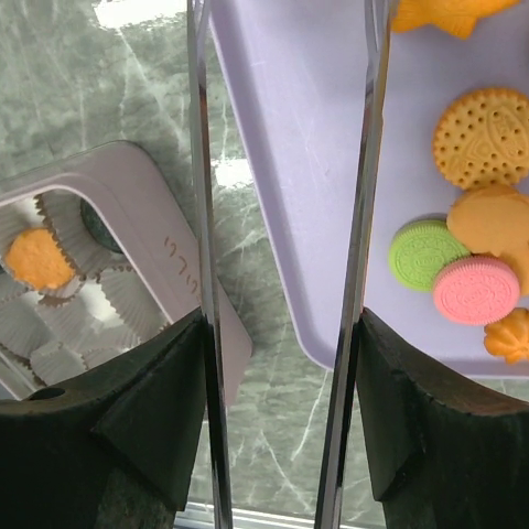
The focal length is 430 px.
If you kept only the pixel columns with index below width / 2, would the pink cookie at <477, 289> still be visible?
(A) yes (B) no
B
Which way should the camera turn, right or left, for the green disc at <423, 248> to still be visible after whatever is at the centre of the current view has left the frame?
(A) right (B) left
A
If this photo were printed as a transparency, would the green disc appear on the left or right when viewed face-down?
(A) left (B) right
A
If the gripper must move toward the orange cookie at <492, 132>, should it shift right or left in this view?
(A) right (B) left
A
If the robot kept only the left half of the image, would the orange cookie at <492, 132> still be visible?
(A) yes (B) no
B
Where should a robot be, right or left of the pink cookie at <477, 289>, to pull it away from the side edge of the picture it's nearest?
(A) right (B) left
B
